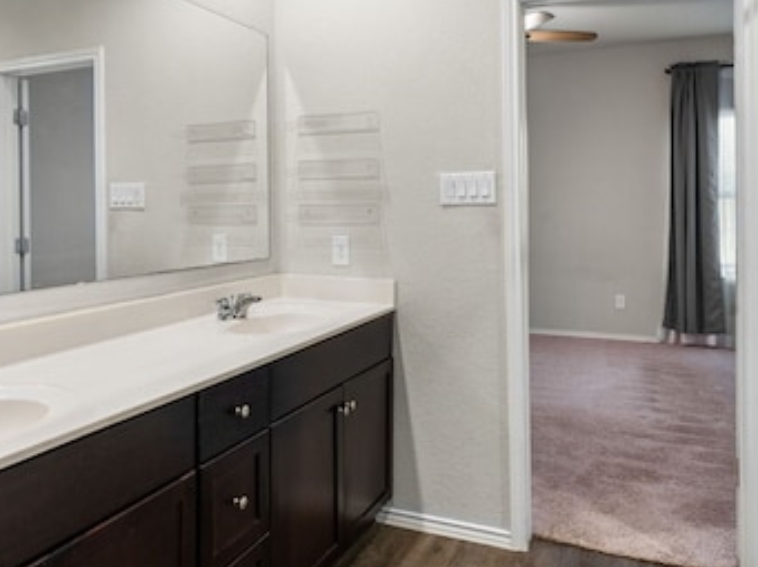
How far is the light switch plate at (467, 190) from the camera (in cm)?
239.5
